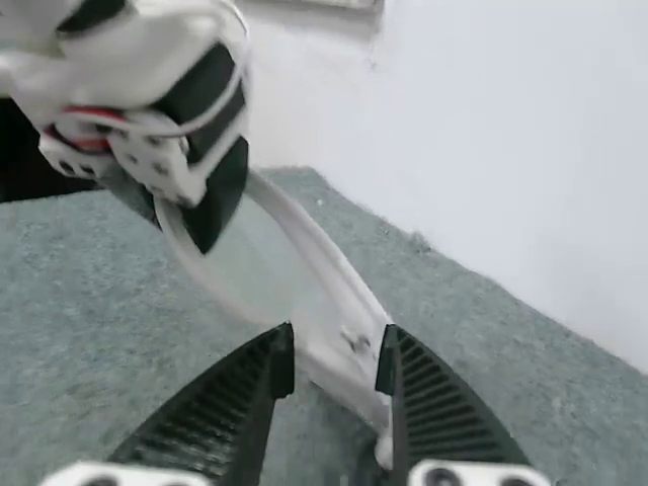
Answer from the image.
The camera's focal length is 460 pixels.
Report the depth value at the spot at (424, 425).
approx. 8.8 cm

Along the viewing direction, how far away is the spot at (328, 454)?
approx. 28.6 cm

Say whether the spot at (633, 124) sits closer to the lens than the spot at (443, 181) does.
yes

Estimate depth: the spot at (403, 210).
approx. 57.2 cm

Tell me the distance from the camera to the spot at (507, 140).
approx. 45.7 cm

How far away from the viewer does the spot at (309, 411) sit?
approx. 31.3 cm

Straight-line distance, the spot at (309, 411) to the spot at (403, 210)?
approx. 32.0 cm

